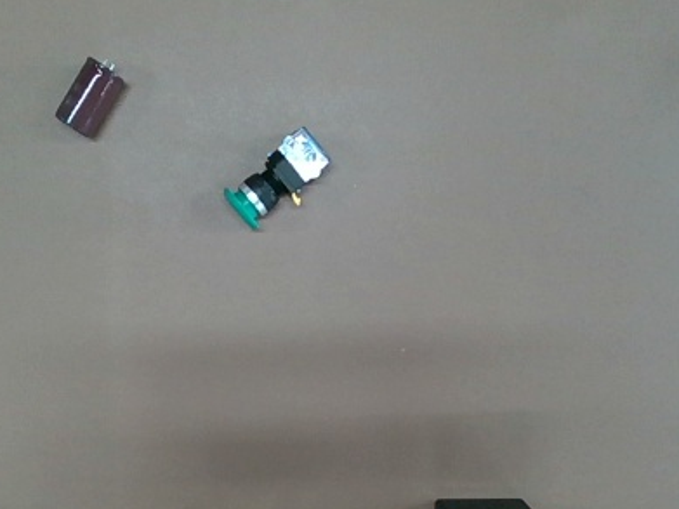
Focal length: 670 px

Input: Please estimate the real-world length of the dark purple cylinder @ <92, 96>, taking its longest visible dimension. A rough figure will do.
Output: 5 centimetres
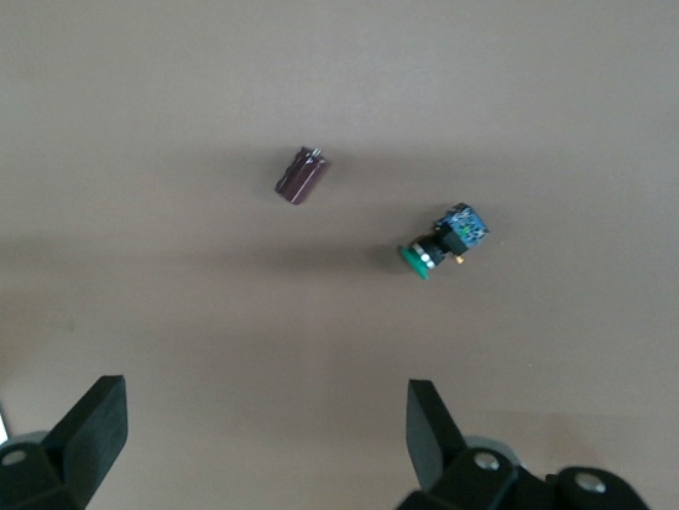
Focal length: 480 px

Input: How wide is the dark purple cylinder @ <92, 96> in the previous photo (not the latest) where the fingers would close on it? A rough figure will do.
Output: 3 centimetres
